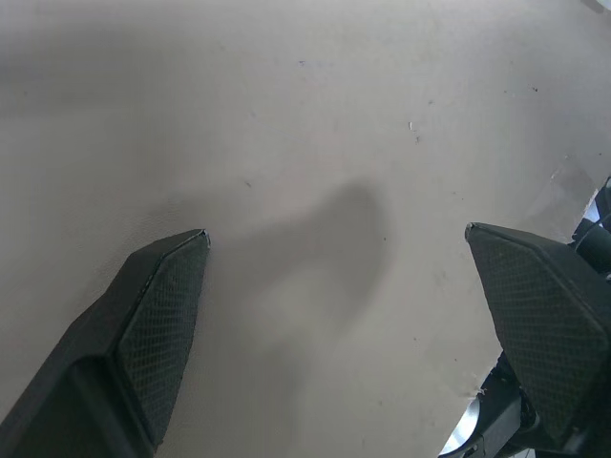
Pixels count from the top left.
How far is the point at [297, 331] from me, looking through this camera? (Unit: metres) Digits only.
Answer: 0.101
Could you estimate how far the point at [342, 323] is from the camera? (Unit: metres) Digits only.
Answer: 0.108
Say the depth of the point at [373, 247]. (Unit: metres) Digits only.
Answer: 0.121
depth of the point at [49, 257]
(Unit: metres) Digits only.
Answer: 0.080
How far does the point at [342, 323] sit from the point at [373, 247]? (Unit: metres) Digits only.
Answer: 0.027
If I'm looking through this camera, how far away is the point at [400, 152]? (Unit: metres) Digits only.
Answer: 0.139
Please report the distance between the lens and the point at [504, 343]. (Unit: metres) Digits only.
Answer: 0.082
